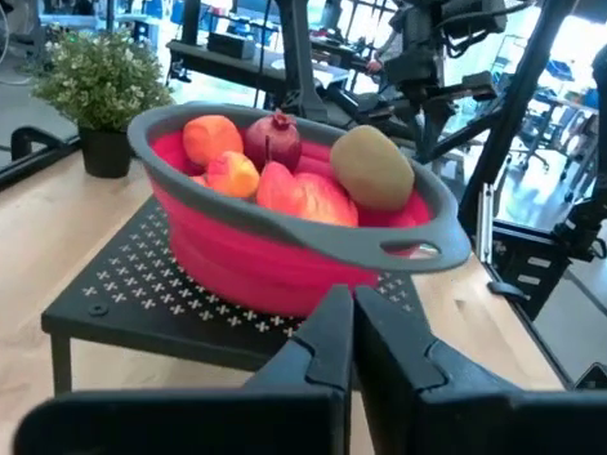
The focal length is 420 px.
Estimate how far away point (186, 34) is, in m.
1.271
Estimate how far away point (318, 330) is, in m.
0.078
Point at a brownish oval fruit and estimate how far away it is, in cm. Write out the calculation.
Position in the image: (371, 166)
Endpoints: (345, 135), (402, 207)
Size in pixels = √((402 - 345)² + (207 - 135)²) = 92 px
Physical size ≈ 6.7 cm
Depth = focal length × physical size / size in pixels = 420 × 6.7 / 92 = 30.6 cm
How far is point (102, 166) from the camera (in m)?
0.663
